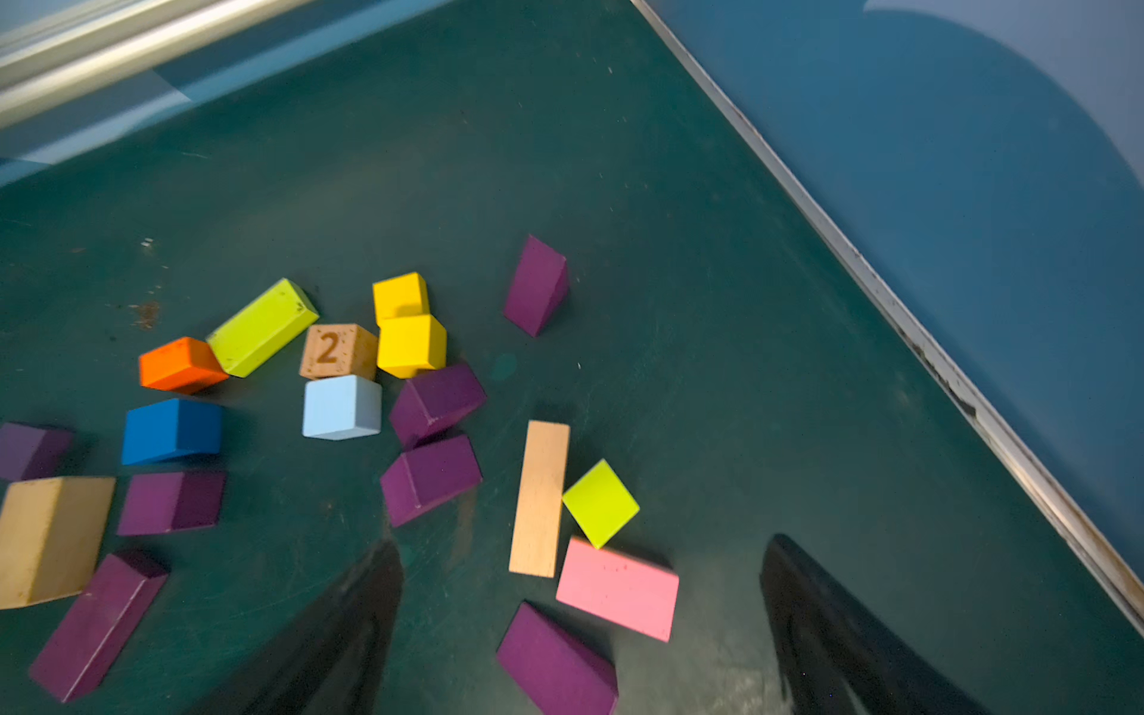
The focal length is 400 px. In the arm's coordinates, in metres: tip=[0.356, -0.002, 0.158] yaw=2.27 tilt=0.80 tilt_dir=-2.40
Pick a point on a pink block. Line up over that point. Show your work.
Pink block: pixel (616, 588)
Where the gripper would land: (583, 527)
Gap right in the picture ~ 0.017 m
Gap up in the picture ~ -0.028 m
Picture right, in the arm's axes = (cos(yaw), sin(yaw)) = (cos(2.27), sin(2.27)) = (-0.644, 0.765)
Picture up, in the arm's axes = (-sin(yaw), cos(yaw)) = (-0.765, -0.644)
Move = gap right * picture right + gap up * picture up = 0.017 * (-0.644, 0.765) + (-0.028) * (-0.765, -0.644) = (0.010, 0.031) m
Goal = tip + move = (0.356, -0.002) + (0.010, 0.031) = (0.366, 0.029) m
Length of the move = sqrt(0.010**2 + 0.031**2) = 0.033 m
Lined up before the move (within 0.02 m)? 0.033 >= 0.02, so no
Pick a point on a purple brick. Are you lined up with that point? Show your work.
Purple brick: pixel (557, 662)
Where the gripper would land: (583, 527)
Gap right in the picture ~ -0.013 m
Gap up in the picture ~ -0.059 m
Picture right, in the arm's axes = (cos(yaw), sin(yaw)) = (cos(2.27), sin(2.27)) = (-0.644, 0.765)
Picture up, in the arm's axes = (-sin(yaw), cos(yaw)) = (-0.765, -0.644)
Move = gap right * picture right + gap up * picture up = -0.013 * (-0.644, 0.765) + (-0.059) * (-0.765, -0.644) = (0.054, 0.028) m
Goal = tip + move = (0.356, -0.002) + (0.054, 0.028) = (0.410, 0.026) m
Length of the move = sqrt(0.054**2 + 0.028**2) = 0.061 m
Lined up (within 0.02 m)? 0.061 >= 0.02, so no
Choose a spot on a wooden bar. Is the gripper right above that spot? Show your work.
Wooden bar: pixel (538, 499)
Where the gripper would land: (583, 527)
Gap right in the picture ~ -0.026 m
Gap up in the picture ~ 0.013 m
Picture right, in the arm's axes = (cos(yaw), sin(yaw)) = (cos(2.27), sin(2.27)) = (-0.644, 0.765)
Picture up, in the arm's axes = (-sin(yaw), cos(yaw)) = (-0.765, -0.644)
Move = gap right * picture right + gap up * picture up = -0.026 * (-0.644, 0.765) + 0.013 * (-0.765, -0.644) = (0.007, -0.028) m
Goal = tip + move = (0.356, -0.002) + (0.007, -0.028) = (0.363, -0.030) m
Length of the move = sqrt(0.007**2 + (-0.028)**2) = 0.029 m
Lined up (within 0.02 m)? 0.029 >= 0.02, so no
